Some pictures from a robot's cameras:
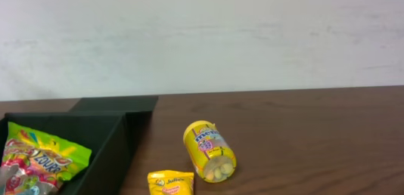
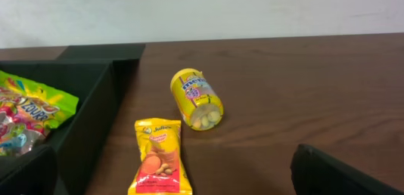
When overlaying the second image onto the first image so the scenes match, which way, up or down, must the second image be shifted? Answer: down
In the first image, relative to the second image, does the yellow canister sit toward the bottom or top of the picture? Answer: bottom
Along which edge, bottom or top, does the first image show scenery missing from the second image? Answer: top
